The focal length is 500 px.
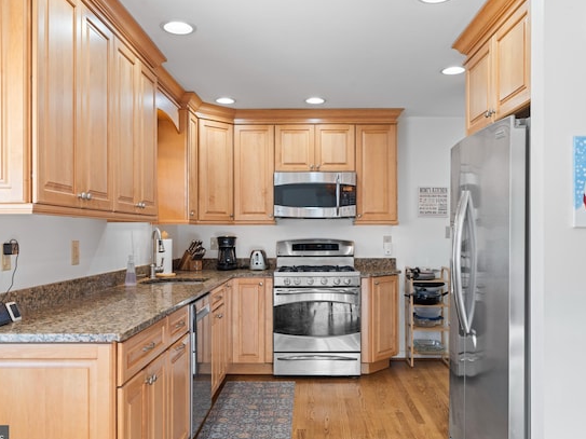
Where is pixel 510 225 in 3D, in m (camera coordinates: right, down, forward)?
(0.90, 0.03, 2.09)

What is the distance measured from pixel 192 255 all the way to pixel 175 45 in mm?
2176

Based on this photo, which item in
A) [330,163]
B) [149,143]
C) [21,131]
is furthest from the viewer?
[330,163]

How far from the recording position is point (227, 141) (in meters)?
4.65

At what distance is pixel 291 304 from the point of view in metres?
4.34

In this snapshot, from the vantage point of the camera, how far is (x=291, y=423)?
328 centimetres

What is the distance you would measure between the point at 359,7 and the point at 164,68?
1520mm

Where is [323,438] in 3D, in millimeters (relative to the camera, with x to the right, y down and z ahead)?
(183, 1334, 3051)

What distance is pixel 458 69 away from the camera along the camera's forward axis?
3454mm

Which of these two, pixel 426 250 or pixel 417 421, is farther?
pixel 426 250

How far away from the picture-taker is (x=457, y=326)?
2.70 metres

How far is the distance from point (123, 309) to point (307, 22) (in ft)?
5.64

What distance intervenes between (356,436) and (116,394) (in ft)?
6.07

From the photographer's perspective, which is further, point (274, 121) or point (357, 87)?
point (274, 121)

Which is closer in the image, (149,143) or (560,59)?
(560,59)

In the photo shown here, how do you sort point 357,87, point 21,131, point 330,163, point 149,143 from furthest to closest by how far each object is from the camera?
point 330,163 > point 357,87 > point 149,143 > point 21,131

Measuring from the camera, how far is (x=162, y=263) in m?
3.97

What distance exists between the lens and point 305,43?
2.94 metres

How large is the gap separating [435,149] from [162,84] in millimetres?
2796

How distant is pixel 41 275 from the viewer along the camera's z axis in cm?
230

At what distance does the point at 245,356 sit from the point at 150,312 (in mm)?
2310

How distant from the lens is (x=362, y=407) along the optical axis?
11.9 feet

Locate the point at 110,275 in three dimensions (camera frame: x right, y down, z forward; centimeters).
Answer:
(-115, 35, 313)
